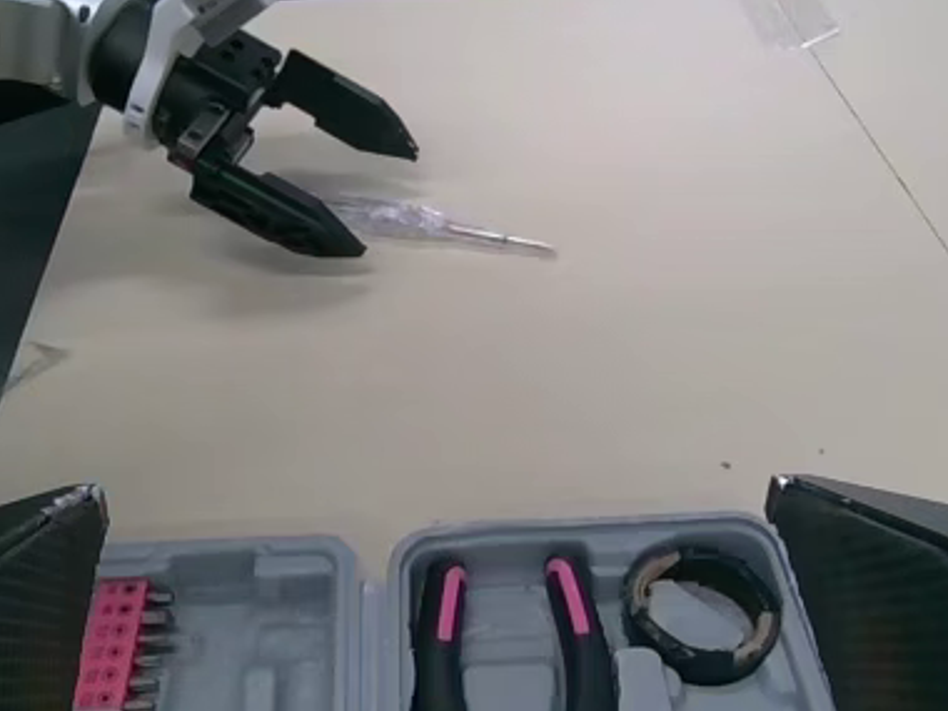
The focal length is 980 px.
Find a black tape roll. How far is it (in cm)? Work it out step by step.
Pixel: (669, 565)
Edges: (633, 564), (765, 658)
Span in the image = √((765 - 633)² + (658 - 564)²) = 162 px
True span ≈ 4.5 cm
Depth = focal length · true span / span in the image = 980 · 4.5 / 162 = 27.2 cm
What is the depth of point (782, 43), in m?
0.561
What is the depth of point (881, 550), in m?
0.081
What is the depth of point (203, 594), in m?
0.318
